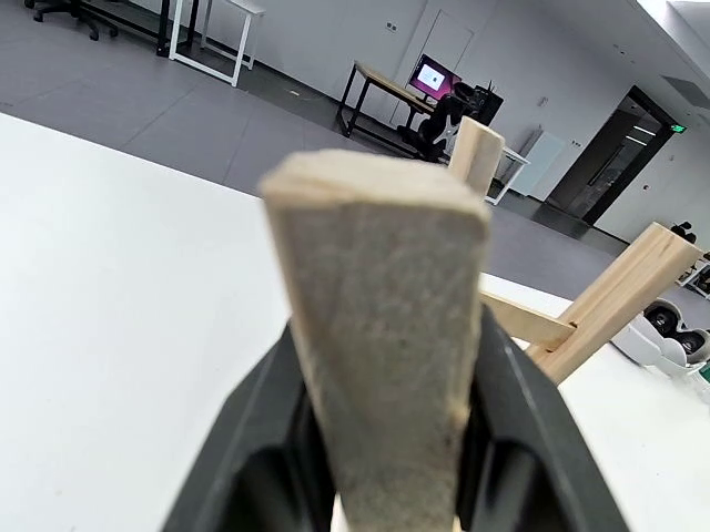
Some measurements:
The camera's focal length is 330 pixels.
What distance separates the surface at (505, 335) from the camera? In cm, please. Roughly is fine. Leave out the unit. 7
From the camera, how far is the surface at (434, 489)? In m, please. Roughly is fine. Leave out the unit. 0.06
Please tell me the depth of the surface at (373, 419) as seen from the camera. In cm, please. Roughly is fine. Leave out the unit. 6
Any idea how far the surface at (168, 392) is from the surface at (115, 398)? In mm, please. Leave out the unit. 31
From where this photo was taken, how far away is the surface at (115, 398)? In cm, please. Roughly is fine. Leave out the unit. 23
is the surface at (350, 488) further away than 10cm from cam No.
